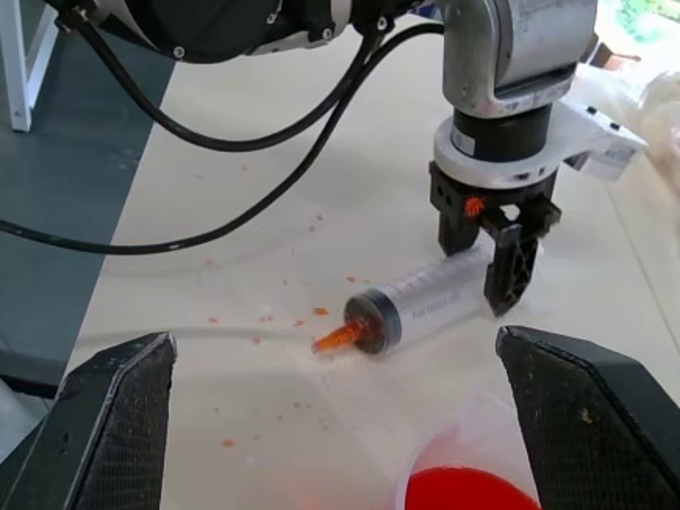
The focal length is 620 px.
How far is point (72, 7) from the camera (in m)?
0.237
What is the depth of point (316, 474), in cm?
28.6
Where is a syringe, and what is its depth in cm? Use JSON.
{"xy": [410, 308], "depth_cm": 33.3}
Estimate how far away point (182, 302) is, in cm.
33.5
